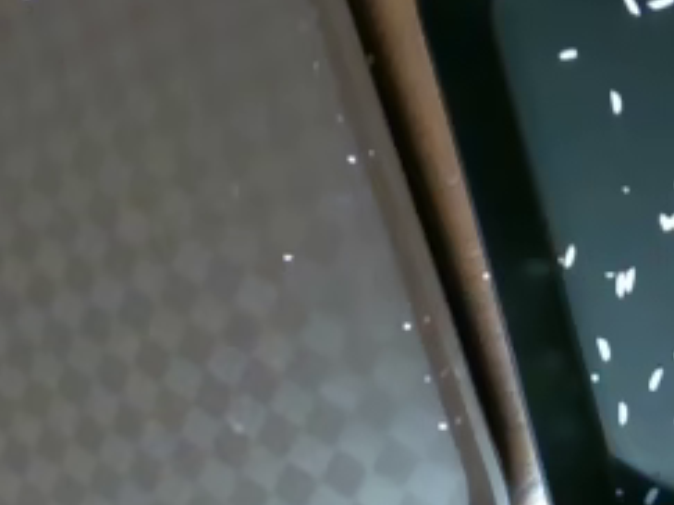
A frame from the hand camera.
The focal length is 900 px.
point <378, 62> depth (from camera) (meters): 0.26
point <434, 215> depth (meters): 0.26
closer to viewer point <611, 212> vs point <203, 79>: point <611, 212>
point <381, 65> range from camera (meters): 0.26
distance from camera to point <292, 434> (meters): 0.28
